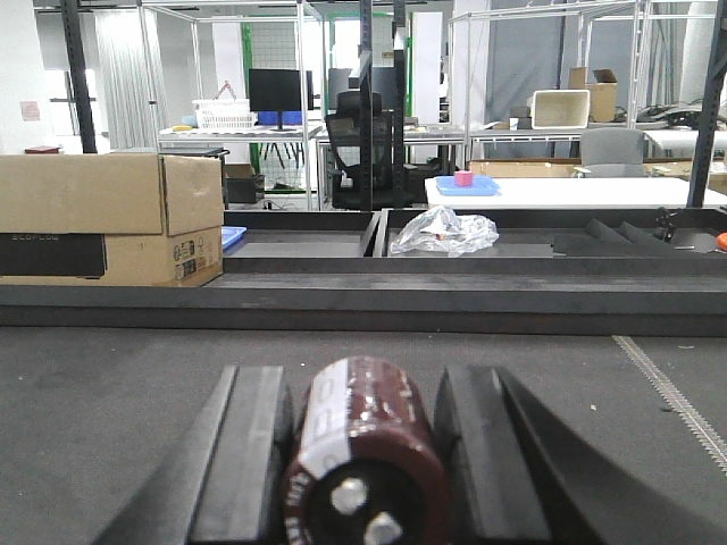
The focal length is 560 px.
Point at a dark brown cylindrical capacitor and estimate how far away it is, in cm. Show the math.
Pixel: (361, 455)
Edge pixels: (294, 450), (435, 450)
Span in pixels = 435 - 294 = 141 px
True span ≈ 2.2 cm
Distance = focal length × true span / span in pixels = 560 × 2.2 / 141 = 8.7 cm
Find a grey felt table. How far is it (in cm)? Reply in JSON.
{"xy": [103, 387], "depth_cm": 78.6}
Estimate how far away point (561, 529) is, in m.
0.070
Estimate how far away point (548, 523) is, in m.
0.073
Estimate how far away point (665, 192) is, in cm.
189.1
